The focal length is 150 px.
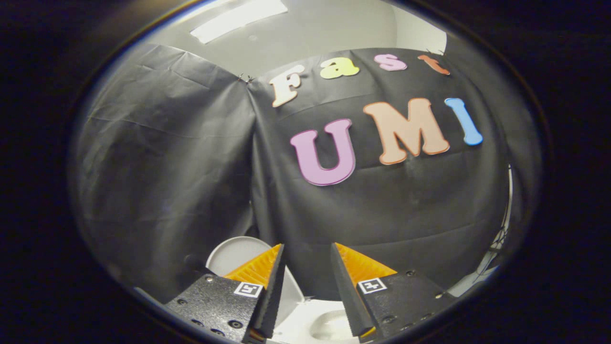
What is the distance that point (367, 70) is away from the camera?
701mm

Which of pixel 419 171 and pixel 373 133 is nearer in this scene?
pixel 419 171

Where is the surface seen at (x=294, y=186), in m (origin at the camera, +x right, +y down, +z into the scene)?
(-0.076, 0.063, 0.767)

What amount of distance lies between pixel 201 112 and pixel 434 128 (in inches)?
47.86

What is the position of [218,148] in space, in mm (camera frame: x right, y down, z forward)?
(-456, -150, 660)

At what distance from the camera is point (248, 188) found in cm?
75.9

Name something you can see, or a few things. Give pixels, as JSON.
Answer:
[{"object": "toilet bowl", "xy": [329, 325]}, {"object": "toilet lid", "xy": [234, 255]}, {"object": "black cloth wall", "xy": [167, 167]}]

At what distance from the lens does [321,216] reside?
0.68 meters

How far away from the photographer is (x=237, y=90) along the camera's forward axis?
36.56 inches

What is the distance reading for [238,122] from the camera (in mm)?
814

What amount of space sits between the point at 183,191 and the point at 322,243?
0.67 meters

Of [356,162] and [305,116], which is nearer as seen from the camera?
[356,162]

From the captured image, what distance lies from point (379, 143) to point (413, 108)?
30.9 centimetres

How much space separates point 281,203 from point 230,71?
140.6 cm

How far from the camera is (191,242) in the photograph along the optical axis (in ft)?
1.32

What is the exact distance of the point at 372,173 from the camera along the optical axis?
62.4 centimetres

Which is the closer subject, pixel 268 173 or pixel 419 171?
pixel 419 171

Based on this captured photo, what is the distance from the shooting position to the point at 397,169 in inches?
22.81
